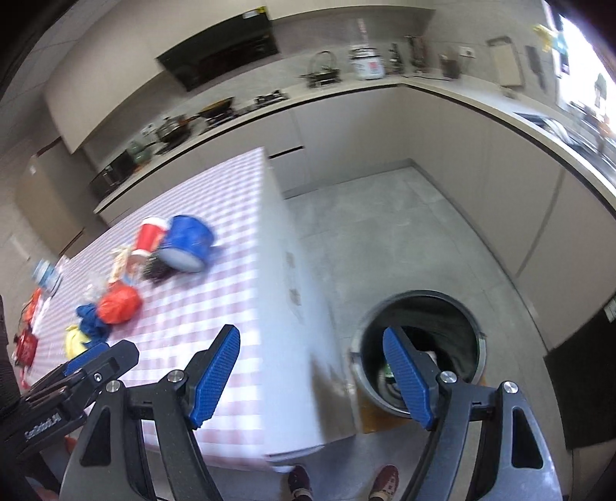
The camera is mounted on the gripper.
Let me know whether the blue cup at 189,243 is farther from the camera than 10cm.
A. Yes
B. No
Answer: A
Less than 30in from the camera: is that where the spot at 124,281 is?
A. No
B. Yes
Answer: B
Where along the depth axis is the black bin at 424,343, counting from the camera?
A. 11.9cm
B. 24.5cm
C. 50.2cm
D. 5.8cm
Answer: C
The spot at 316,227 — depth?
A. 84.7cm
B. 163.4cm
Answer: B
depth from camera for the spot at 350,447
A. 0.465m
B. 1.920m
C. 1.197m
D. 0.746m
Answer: D
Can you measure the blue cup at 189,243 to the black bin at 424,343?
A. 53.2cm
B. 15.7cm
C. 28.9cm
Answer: A
